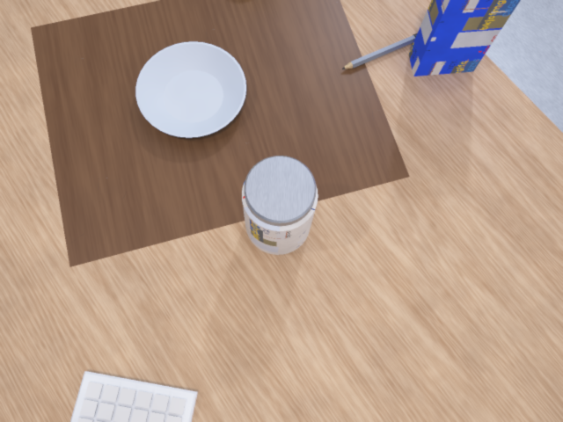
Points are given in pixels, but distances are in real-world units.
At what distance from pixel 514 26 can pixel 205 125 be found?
1614mm

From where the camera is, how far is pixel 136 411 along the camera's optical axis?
0.566 metres

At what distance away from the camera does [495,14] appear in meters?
0.620

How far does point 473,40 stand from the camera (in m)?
0.664

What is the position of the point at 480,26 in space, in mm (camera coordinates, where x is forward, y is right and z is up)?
(639, 248, 229)

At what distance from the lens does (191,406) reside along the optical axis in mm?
572

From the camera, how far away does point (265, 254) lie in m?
0.644

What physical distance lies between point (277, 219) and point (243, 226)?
14.0cm

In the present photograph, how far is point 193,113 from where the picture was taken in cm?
70.0

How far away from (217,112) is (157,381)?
0.352 m

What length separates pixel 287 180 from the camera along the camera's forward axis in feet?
1.759

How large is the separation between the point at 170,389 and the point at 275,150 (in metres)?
0.326

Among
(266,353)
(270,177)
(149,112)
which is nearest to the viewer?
(270,177)

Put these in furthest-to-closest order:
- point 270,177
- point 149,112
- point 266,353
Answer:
1. point 149,112
2. point 266,353
3. point 270,177

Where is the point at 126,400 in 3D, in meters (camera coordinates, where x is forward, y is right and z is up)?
(0.569, -0.172, -0.210)

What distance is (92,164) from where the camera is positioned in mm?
676

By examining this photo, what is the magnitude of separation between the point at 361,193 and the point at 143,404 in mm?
365

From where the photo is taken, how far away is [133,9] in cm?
75.7

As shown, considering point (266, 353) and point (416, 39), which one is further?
point (416, 39)

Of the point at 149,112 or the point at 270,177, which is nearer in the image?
the point at 270,177

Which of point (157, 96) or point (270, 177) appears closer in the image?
point (270, 177)

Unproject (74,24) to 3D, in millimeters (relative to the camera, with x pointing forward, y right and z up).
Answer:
(746, -301, 271)

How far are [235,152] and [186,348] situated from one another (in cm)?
25.9
